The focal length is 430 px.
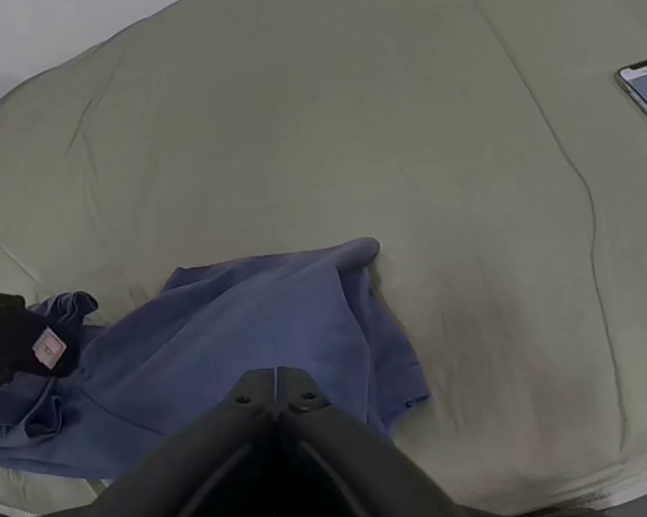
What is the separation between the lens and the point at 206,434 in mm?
80

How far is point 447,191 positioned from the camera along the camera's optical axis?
31.9 centimetres

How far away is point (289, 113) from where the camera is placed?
440mm

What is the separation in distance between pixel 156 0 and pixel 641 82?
1223mm

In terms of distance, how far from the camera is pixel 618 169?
0.273 meters

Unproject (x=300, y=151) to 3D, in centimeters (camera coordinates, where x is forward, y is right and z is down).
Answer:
(39.9, -2.1, -10.1)

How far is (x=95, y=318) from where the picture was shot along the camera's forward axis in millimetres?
359

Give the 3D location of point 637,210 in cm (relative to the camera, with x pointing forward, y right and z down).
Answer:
(25.2, 22.1, -2.5)

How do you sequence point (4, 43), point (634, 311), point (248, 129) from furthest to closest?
point (4, 43), point (248, 129), point (634, 311)

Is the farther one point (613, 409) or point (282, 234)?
point (282, 234)

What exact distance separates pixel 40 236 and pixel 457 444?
1.691 feet

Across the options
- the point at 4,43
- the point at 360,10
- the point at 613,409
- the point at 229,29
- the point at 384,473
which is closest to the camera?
the point at 384,473

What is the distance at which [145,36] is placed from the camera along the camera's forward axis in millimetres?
824

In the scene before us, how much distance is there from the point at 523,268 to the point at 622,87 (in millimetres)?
211

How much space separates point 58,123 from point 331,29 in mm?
545

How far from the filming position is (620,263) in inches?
9.43

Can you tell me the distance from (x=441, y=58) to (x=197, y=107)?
1.018 feet

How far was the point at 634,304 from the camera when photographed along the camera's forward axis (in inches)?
8.80

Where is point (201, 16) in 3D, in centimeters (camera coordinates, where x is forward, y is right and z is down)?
(76.4, -24.6, -49.7)

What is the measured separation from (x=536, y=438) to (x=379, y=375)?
3.91 inches

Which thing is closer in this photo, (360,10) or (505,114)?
(505,114)

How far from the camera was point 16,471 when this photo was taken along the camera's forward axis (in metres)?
0.289

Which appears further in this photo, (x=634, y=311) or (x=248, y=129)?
(x=248, y=129)
